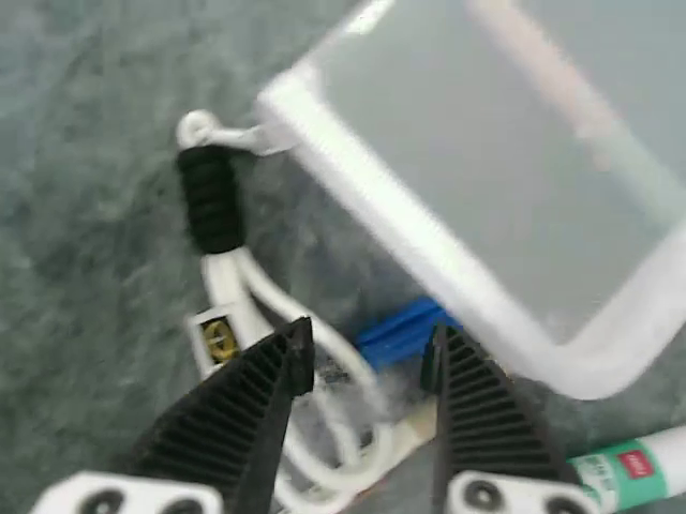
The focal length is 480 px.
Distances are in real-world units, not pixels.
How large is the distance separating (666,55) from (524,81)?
0.178 ft

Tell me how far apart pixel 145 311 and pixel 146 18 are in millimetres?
95

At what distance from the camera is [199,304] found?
0.525 ft

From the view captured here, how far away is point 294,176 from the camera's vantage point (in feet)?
0.525

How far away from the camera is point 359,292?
6.47 inches

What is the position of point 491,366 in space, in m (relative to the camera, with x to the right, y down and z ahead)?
(0.030, 0.024, 0.106)

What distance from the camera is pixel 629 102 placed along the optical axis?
0.559 feet

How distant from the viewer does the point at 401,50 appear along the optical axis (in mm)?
161

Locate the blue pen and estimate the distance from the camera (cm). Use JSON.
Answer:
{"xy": [402, 327], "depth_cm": 15.9}

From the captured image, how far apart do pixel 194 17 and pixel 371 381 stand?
0.133 m

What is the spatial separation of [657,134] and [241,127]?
14.5 cm

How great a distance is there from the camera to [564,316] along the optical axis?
0.172 m

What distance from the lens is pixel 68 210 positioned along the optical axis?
15.5 centimetres

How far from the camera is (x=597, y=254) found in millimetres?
172

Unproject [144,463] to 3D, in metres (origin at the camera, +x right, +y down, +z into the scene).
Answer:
(-0.034, 0.034, 0.080)
